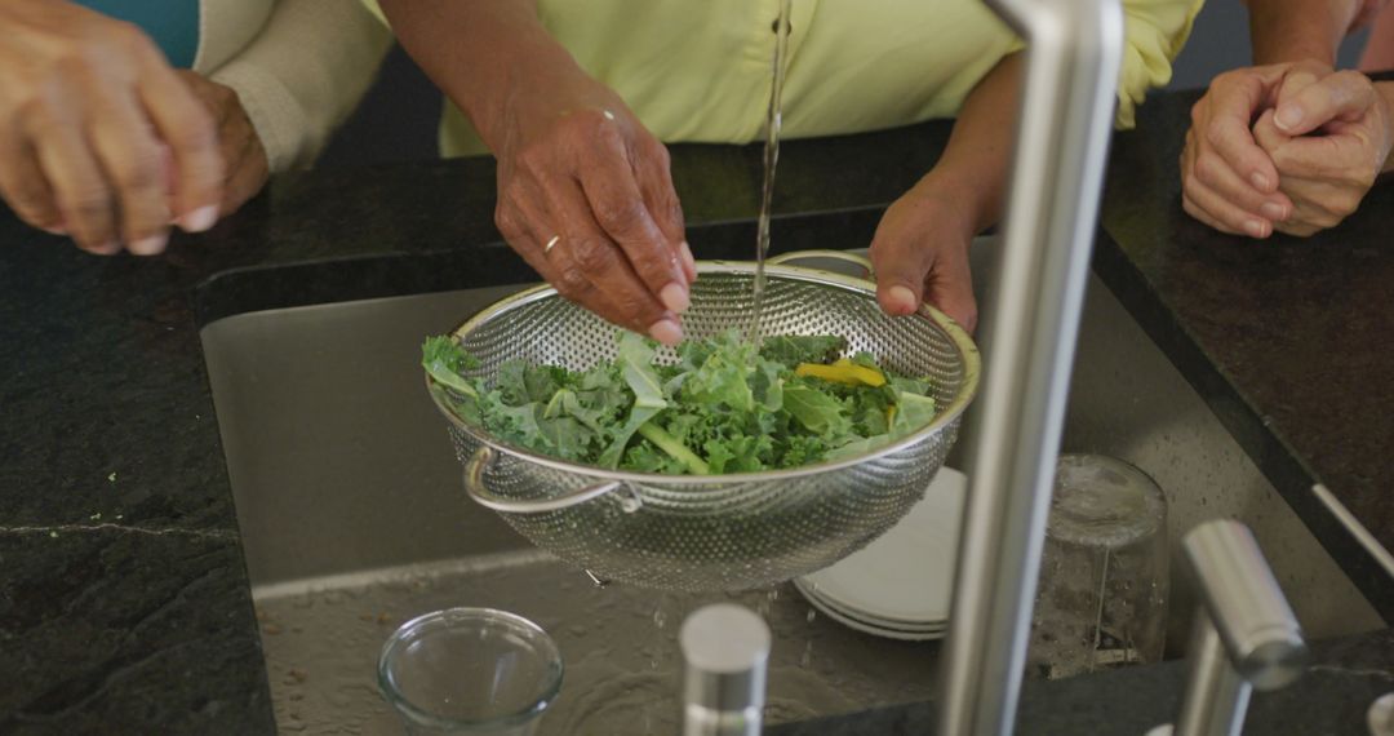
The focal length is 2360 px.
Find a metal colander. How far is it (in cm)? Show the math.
Location: (715, 505)
Opposite edges: (469, 468), (966, 404)
Span in the image = sqrt((966 - 469)^2 + (468 - 404)^2) = 501 px
Physical span ≈ 23.8 cm
Depth = focal length * physical span / span in the image = 2360 * 23.8 / 501 = 112.1 cm
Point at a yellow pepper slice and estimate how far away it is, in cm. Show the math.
Location: (842, 372)
Opposite edges: (795, 368), (884, 378)
Span in the image = sqrt((884 - 795)^2 + (378 - 368)^2) = 90 px
Physical span ≈ 4.7 cm
Depth = focal length * physical span / span in the image = 2360 * 4.7 / 90 = 123.2 cm
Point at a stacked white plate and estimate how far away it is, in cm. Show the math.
Location: (900, 571)
Opposite edges: (842, 624), (966, 487)
Span in the image = sqrt((966 - 842)^2 + (624 - 487)^2) = 185 px
Physical span ≈ 10.4 cm
Depth = focal length * physical span / span in the image = 2360 * 10.4 / 185 = 132.7 cm
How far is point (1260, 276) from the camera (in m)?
1.390
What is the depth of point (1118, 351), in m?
1.432
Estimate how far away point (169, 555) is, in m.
1.128
